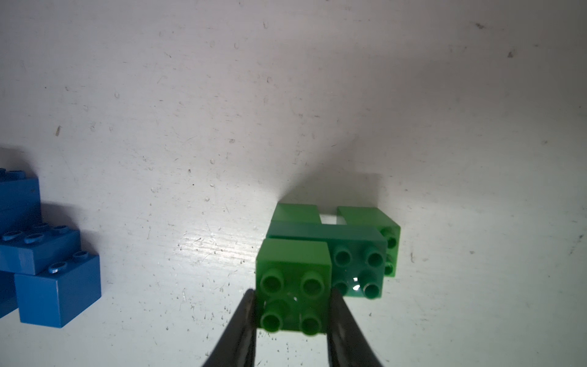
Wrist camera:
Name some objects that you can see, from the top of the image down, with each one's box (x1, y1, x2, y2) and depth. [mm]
dark green toy brick: [271, 203, 321, 224]; 144 mm
dark green toy brick: [337, 206, 401, 277]; 145 mm
dark green toy brick: [267, 221, 387, 299]; 108 mm
dark green toy brick: [256, 239, 332, 335]; 86 mm
blue toy brick: [14, 251, 101, 328]; 148 mm

